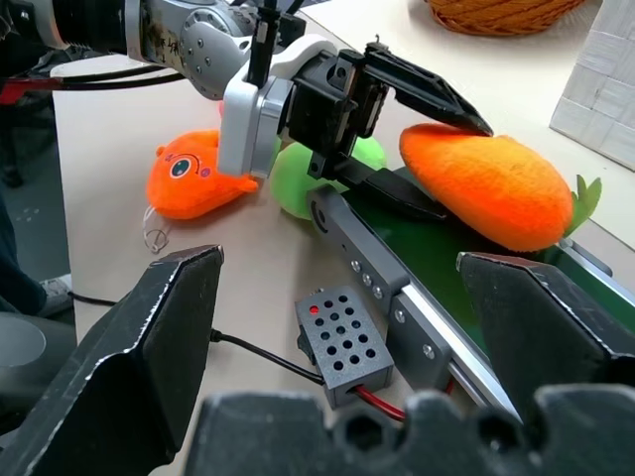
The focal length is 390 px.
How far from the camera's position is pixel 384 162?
329mm

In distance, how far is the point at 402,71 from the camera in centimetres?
20.8

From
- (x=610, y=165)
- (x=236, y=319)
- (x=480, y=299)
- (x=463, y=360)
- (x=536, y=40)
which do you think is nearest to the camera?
(x=480, y=299)

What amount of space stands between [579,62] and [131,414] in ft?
1.388

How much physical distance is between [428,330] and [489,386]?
1.40 inches

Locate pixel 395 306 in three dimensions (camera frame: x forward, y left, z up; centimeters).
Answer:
(21.0, -4.4, -3.9)

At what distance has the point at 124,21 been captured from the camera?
0.250m

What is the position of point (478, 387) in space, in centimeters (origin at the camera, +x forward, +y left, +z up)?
(17.4, -7.4, -6.8)

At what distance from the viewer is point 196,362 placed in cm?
8.0

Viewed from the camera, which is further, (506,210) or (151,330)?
(506,210)

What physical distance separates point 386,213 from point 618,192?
9.32 inches

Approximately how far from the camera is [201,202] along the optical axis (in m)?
0.311

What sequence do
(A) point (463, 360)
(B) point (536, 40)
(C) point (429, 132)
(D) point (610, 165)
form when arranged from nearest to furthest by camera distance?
1. (A) point (463, 360)
2. (C) point (429, 132)
3. (D) point (610, 165)
4. (B) point (536, 40)

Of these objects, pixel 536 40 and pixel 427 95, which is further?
pixel 536 40

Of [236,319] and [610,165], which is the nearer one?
[236,319]

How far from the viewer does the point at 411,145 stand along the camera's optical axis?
0.221m

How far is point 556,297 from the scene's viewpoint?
6.8 cm

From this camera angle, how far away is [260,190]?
35.4cm

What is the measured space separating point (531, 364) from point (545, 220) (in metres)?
0.134

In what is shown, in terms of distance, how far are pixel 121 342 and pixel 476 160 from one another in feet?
0.600

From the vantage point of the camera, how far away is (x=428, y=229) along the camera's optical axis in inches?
9.36

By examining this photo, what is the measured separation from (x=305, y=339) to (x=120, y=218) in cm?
20.7

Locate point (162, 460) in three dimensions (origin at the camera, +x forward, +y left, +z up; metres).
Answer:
(0.068, 0.027, -0.040)
